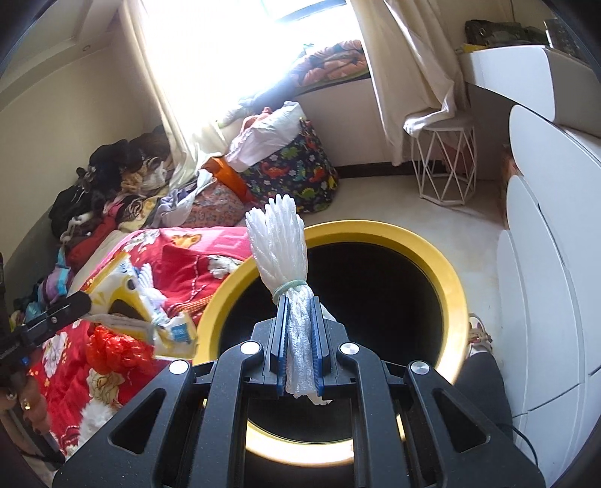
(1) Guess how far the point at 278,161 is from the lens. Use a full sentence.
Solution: The point at 278,161 lies at roughly 43.7 in from the camera.
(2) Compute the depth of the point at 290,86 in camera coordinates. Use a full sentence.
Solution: From the lens, the point at 290,86 is about 46.1 in away.
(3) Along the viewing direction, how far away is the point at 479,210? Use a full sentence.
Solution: Measured from the camera, the point at 479,210 is 33.5 in away.
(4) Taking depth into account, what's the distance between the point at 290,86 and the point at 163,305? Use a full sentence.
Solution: The point at 290,86 and the point at 163,305 sit about 55.0 in from each other.
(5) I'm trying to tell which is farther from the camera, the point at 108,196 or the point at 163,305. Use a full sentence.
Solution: Comparing the point at 108,196 with the point at 163,305, the object at greater depth is the point at 108,196.
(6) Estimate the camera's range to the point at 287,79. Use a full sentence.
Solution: The distance from the camera to the point at 287,79 is 45.1 in.
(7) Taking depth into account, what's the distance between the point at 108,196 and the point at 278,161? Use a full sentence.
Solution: The direct distance between the point at 108,196 and the point at 278,161 works out to 54.1 in.
